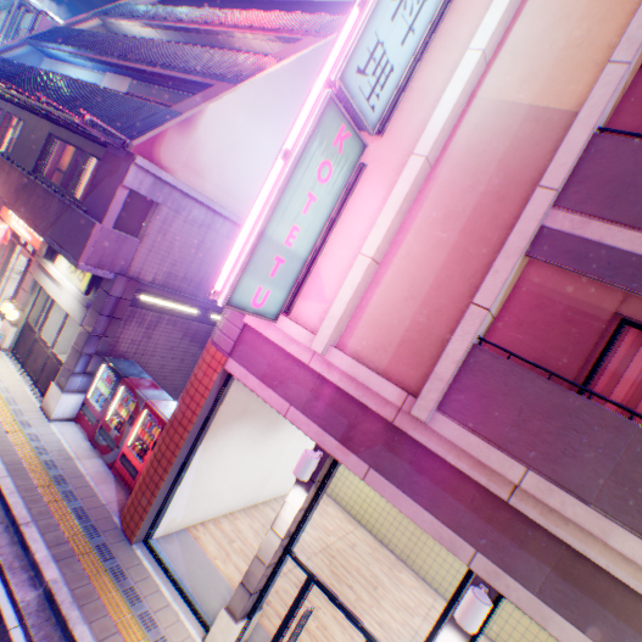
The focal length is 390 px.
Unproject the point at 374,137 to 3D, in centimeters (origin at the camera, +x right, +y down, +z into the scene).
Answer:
(96, -328, 701)

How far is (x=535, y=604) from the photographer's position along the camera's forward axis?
15.2ft

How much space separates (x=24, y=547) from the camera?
7114mm

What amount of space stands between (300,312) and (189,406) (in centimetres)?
314

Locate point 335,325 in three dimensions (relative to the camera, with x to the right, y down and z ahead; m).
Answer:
(0.24, 0.09, 6.31)

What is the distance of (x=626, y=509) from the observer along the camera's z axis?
4.24m

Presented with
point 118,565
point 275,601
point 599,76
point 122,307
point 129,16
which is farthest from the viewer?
point 129,16

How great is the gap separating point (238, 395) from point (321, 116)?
574 centimetres

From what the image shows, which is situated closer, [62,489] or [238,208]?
[62,489]

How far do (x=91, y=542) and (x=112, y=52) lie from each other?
1717 centimetres

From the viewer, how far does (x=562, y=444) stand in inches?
183

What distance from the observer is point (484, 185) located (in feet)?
19.3

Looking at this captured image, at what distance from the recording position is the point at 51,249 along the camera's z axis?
1240cm

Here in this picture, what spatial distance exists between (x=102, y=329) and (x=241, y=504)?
20.2 ft

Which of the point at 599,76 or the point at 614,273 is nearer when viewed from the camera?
the point at 614,273

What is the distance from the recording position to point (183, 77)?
12.4 meters

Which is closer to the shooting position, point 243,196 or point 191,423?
point 191,423

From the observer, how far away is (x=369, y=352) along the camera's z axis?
6.28 meters

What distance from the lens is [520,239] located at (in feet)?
17.0

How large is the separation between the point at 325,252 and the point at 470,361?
3173 mm

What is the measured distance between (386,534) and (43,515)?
980 centimetres

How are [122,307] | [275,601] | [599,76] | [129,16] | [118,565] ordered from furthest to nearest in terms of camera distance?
[129,16] → [122,307] → [275,601] → [118,565] → [599,76]

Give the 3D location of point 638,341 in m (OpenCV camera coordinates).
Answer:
(4.77, 0.32, 5.80)
